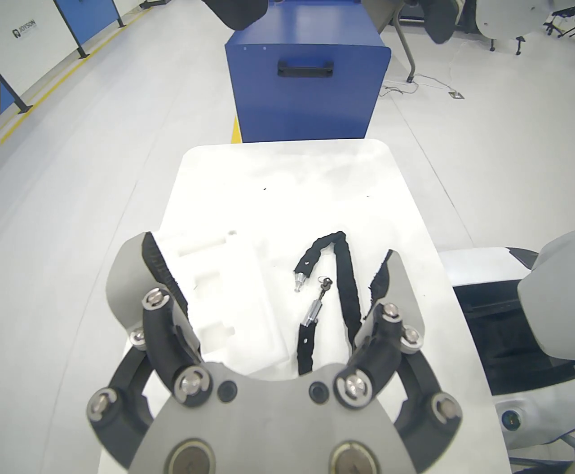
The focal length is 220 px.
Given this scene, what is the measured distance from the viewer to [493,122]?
5.501ft

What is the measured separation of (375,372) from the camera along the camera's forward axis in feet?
0.22

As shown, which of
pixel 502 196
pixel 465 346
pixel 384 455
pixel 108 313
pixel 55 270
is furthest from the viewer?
pixel 502 196

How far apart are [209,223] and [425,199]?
4.432 ft

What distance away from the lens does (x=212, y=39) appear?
9.012 ft

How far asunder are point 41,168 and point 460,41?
509.6cm

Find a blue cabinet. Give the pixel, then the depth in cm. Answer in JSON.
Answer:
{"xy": [308, 86], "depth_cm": 56.0}

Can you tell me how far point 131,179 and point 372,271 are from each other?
1626mm

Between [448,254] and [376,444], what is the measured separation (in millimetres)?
875

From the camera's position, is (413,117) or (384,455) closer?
(384,455)

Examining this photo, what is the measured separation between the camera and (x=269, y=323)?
337 millimetres

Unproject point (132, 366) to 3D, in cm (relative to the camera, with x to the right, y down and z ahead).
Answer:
(-5.1, 4.5, 7.4)

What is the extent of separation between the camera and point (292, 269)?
427 mm

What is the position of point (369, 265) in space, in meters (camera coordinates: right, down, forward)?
(0.188, 0.048, 0.424)

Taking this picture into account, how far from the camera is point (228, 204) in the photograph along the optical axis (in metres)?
0.52

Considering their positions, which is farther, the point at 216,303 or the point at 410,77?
the point at 410,77

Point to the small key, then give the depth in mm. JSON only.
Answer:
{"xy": [325, 285], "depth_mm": 393}

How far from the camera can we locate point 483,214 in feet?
3.96

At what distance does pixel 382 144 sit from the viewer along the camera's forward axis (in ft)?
2.02
